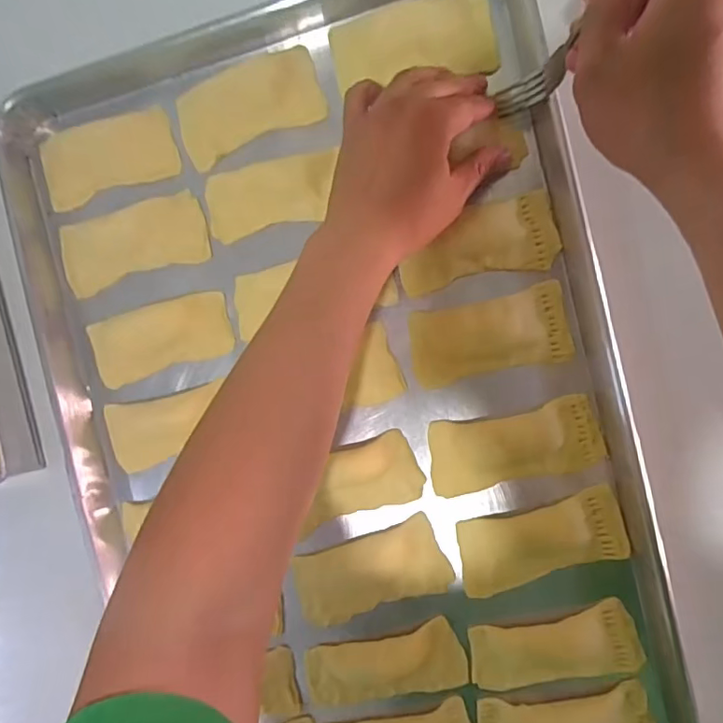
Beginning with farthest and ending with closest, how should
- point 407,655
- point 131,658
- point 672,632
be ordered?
point 407,655 > point 672,632 > point 131,658

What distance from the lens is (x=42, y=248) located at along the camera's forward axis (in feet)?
1.45

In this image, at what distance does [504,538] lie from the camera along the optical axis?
1.206 ft

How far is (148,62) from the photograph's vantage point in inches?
16.83

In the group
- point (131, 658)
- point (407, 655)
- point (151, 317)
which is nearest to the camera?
point (131, 658)

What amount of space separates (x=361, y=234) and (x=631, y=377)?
225mm

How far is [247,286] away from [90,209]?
5.77 inches

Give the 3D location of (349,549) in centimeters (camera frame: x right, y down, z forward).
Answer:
(-0.8, 14.0, 38.1)

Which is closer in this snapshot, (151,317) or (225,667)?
(225,667)

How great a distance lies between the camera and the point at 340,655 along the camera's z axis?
0.39 m

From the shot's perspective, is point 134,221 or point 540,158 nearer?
point 540,158

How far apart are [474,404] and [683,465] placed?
15.6cm

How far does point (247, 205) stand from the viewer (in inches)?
16.17

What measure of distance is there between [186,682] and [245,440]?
0.11 meters

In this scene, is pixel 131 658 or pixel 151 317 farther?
pixel 151 317

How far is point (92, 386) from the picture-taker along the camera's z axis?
439 millimetres

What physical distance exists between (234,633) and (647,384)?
0.32m

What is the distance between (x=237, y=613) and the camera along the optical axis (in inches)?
9.59

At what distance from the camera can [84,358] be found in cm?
44.2

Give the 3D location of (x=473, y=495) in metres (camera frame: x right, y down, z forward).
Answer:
(0.083, 0.100, 0.378)

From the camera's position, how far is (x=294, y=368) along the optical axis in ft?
0.92

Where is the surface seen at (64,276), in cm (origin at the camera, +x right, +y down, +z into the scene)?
(-23.8, -6.6, 44.8)

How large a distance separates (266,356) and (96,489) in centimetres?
23.2
